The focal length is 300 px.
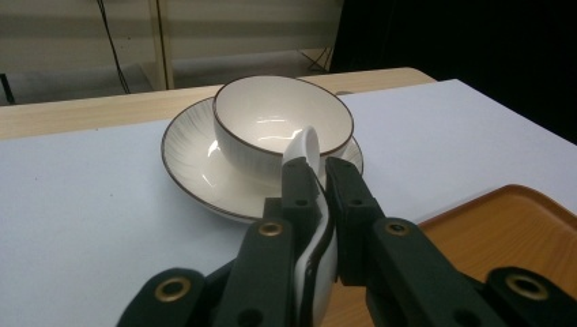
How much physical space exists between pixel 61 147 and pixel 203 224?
15.6cm

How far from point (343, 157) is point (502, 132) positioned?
30.3cm

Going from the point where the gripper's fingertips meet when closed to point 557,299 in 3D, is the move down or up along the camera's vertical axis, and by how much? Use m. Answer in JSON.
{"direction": "down", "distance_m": 0.018}

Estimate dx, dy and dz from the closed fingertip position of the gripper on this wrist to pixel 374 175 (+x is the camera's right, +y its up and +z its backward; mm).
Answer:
(82, -6, -198)

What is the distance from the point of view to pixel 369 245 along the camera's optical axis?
0.243 feet

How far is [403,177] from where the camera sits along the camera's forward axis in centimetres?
31.5

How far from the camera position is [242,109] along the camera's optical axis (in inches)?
10.27

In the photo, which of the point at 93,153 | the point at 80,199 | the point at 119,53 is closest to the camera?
the point at 80,199

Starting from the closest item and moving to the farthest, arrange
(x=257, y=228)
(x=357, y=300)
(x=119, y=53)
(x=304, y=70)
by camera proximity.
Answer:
(x=257, y=228)
(x=357, y=300)
(x=119, y=53)
(x=304, y=70)

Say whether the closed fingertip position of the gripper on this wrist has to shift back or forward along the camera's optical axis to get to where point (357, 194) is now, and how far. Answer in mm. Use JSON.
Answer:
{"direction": "back", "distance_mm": 28}

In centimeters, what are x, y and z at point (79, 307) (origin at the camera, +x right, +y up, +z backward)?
(-12.2, -8.5, -17.2)

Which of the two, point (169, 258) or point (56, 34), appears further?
point (56, 34)

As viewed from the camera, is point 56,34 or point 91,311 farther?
point 56,34

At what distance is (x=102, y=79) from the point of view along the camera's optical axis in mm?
1587

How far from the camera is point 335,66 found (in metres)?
1.434

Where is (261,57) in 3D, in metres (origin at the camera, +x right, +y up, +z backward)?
(-0.181, 0.747, -2.097)

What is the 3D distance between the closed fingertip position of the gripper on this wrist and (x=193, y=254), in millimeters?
138

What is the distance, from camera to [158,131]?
305 mm

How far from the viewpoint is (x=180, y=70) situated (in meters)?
1.773

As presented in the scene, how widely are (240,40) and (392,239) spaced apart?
61.03 inches

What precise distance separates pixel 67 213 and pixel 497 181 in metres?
0.425

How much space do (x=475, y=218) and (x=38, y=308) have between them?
0.343m

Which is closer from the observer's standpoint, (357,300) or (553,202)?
(357,300)

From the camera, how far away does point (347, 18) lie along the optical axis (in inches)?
50.60

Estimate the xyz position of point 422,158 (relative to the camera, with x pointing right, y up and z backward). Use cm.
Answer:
(16.0, 0.5, -34.7)

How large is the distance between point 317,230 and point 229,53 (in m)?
1.540

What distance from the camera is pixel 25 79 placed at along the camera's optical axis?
4.809 feet
